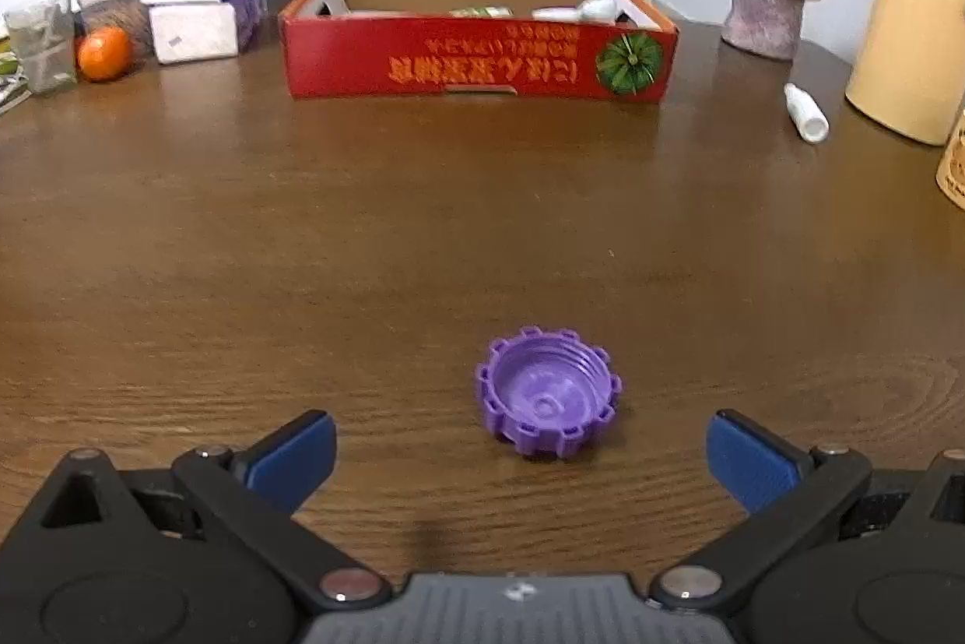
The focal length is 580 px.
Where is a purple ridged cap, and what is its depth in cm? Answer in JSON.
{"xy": [546, 391], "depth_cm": 23.1}
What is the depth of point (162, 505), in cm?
7.9
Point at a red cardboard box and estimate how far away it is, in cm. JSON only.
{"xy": [360, 29], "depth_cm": 41.8}
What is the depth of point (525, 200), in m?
0.355
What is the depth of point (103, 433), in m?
0.195
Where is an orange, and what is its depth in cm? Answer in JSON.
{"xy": [105, 53], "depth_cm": 46.7}
